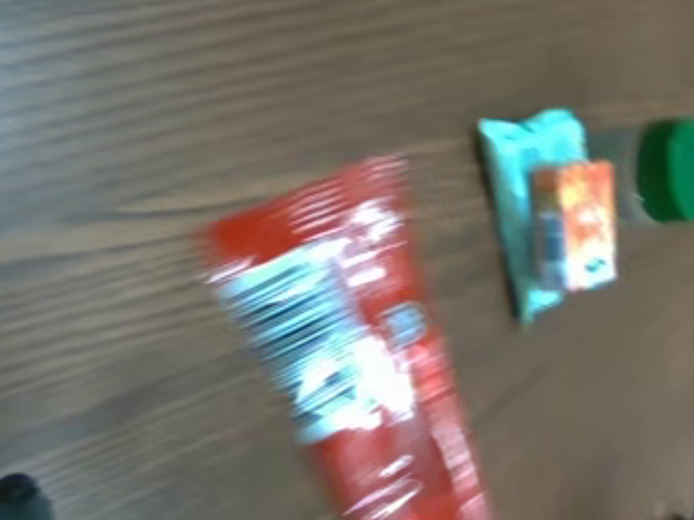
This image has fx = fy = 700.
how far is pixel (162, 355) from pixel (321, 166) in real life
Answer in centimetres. Roughly 12.0 cm.
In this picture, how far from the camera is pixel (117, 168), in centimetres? Roughly 27.6 cm.
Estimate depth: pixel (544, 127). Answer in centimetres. Roughly 42.9 cm.
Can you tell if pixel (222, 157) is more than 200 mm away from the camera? Yes.
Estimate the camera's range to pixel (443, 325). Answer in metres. Roughly 0.403 m.
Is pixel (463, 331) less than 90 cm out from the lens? Yes.
